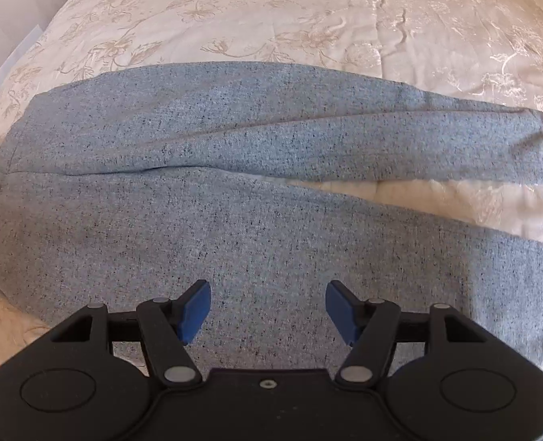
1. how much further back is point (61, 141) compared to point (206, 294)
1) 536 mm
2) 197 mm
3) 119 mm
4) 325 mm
2
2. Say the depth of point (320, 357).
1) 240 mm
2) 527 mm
1
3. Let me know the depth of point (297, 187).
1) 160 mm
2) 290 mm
2
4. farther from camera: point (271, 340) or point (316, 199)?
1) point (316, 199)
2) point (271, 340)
1
